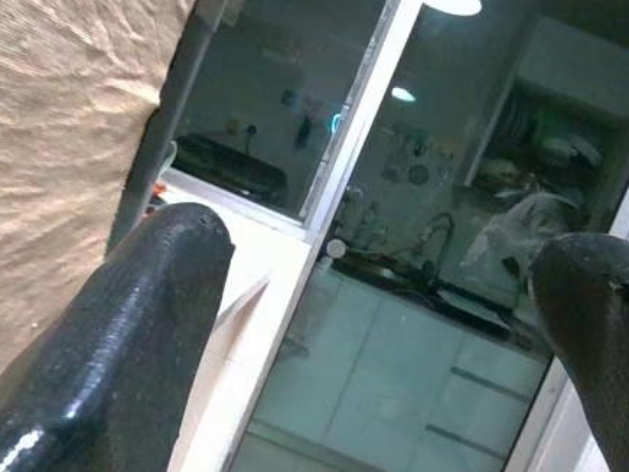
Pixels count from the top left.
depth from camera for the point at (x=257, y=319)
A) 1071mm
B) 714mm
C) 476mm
A
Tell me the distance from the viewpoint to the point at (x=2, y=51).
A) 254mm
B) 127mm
A
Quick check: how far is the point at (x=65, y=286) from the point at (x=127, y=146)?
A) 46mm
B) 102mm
B
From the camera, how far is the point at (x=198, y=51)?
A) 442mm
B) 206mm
A
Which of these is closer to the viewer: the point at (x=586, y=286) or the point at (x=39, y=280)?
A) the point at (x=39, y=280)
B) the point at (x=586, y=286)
B
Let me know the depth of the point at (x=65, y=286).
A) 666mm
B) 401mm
B
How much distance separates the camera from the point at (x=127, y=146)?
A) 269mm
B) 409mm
B
